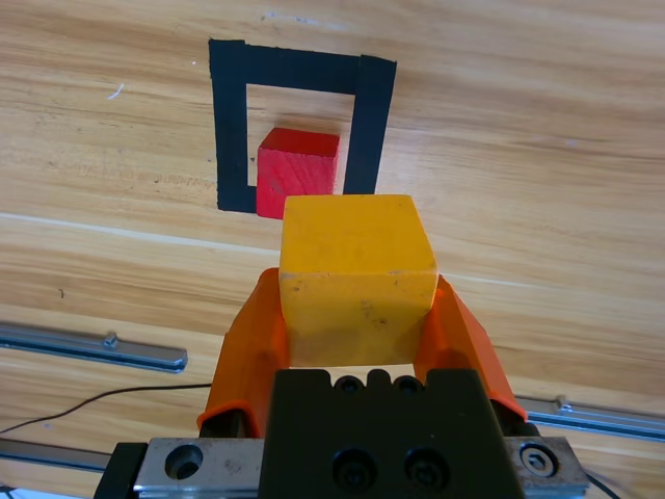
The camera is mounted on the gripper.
<question>I'd like to know the width of the yellow block at (358, 274). Tell me briefly.</question>
<answer>In reality, the yellow block at (358, 274) is 0.042 metres wide.</answer>
<question>Would you say the red block at (296, 165) or the yellow block at (358, 274) is farther from the camera? Use a full sentence.</question>
<answer>From the camera's viewpoint, the farther of the red block at (296, 165) and the yellow block at (358, 274) is the red block.</answer>
